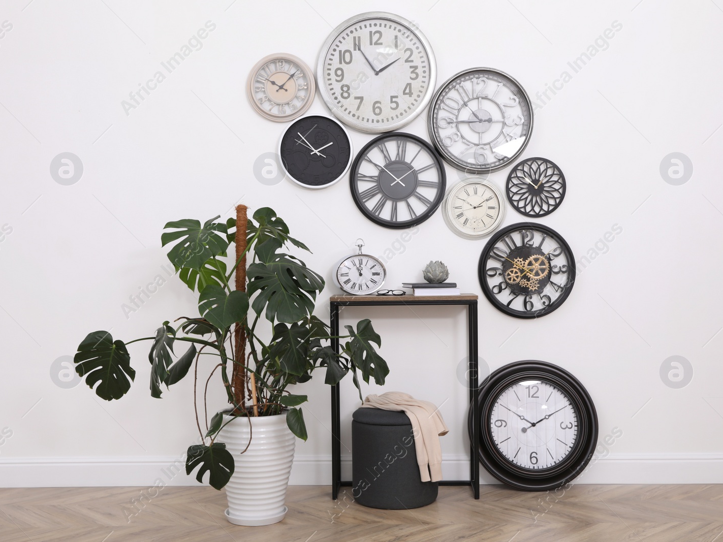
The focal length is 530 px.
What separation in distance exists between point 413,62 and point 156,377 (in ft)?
6.62

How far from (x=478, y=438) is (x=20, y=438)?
7.89 ft

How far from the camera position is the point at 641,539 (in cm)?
207

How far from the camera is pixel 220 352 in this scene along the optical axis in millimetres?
2353

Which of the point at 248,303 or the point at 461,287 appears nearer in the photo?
the point at 248,303

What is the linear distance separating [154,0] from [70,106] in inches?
28.7

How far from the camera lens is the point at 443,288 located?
2619mm

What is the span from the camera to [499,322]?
9.32 feet

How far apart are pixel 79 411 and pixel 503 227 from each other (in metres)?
2.46

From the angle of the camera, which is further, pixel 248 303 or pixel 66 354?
pixel 66 354

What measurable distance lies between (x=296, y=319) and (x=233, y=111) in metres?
1.39

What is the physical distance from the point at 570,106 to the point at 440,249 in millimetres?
1048

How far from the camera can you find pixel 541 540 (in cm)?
207

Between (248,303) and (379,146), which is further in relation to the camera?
(379,146)

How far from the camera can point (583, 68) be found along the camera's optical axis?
9.37 feet

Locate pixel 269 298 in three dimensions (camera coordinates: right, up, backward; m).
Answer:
(-0.37, -0.11, -2.14)

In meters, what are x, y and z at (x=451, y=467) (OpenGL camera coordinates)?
(0.48, -1.04, -2.80)

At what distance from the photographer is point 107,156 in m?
2.88

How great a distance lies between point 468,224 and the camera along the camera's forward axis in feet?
9.30

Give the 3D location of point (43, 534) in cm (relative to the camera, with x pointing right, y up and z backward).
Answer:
(-131, -108, -221)

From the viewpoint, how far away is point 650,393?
2.80m
